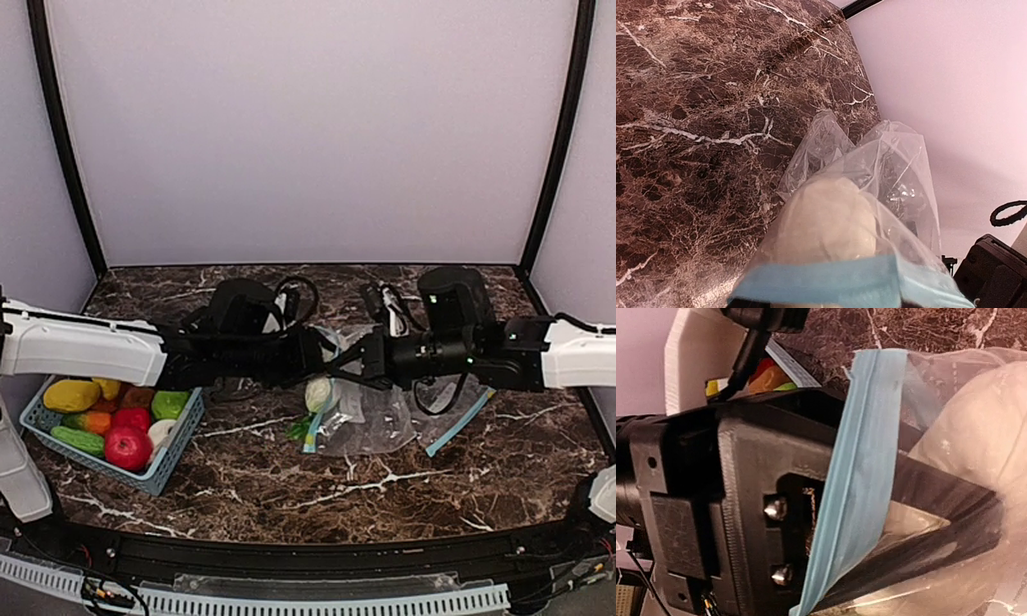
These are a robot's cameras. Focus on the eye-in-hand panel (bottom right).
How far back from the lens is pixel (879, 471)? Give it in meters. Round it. Its depth is about 0.08 m.
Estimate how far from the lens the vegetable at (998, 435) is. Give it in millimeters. I'd estimate 87 mm.
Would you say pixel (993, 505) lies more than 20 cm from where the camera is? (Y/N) N
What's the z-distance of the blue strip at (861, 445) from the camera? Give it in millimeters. 80 mm, roughly.
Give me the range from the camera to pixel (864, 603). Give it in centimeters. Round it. That's 10 cm.
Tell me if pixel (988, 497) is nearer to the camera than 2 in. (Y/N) N
